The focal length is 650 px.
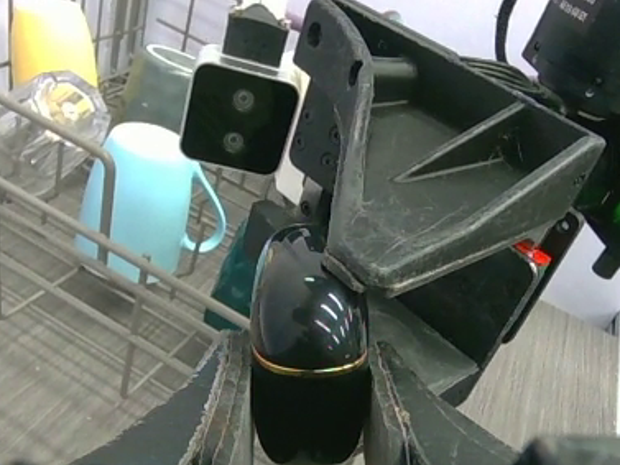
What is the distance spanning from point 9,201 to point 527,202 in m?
0.525

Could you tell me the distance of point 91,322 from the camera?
51.3 cm

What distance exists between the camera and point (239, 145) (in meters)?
0.259

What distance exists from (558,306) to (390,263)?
75.3 cm

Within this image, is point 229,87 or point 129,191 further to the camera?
point 129,191

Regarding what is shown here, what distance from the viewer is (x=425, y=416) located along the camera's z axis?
0.304ft

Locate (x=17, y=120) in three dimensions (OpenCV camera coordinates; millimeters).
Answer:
(-225, -86, 506)

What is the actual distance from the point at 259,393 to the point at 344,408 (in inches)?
0.65

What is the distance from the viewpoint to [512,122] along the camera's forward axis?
0.553ft

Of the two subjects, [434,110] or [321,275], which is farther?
[434,110]

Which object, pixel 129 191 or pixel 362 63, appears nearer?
pixel 362 63

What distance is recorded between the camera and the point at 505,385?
59.5cm

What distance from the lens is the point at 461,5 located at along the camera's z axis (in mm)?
696

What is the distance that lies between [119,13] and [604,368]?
2.253ft

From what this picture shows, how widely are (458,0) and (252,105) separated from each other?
517 millimetres

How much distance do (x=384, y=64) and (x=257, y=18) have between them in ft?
0.279

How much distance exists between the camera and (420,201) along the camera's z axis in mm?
136

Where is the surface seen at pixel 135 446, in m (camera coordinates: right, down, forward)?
(-0.023, 0.028, 0.082)

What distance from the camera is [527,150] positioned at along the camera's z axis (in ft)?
0.555

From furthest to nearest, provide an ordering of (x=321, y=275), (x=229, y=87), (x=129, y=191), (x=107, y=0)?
(x=107, y=0)
(x=129, y=191)
(x=229, y=87)
(x=321, y=275)

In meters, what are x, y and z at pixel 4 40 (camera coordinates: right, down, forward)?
(-0.297, -0.186, 0.643)

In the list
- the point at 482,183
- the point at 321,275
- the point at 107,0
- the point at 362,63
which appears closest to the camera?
the point at 321,275

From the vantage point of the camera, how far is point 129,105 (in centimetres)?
63.6
